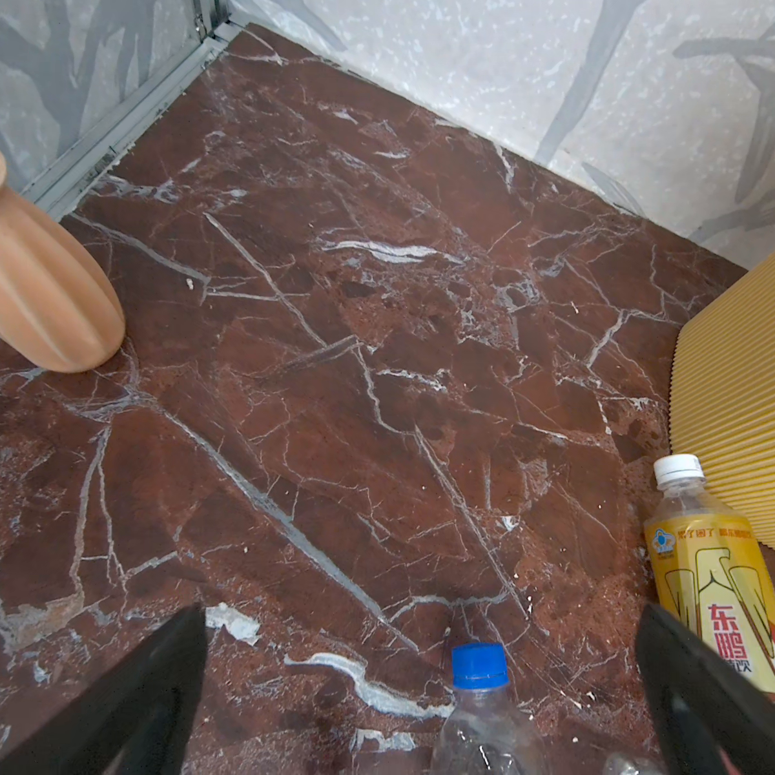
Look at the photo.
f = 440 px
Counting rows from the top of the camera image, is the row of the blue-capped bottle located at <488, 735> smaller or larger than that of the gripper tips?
larger
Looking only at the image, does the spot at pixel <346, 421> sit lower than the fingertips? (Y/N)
N
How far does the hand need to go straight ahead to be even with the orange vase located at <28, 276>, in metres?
roughly 0.143 metres
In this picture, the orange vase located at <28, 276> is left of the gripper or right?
left
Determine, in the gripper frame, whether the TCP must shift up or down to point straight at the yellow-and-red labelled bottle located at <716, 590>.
down
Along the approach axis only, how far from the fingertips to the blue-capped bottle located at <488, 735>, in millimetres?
roughly 59 millimetres
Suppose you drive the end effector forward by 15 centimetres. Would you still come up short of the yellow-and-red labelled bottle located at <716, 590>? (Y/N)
N
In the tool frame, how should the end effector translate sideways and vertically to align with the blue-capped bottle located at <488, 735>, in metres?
0.036 metres to the right; 0.155 metres down
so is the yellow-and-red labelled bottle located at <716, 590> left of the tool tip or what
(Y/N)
N
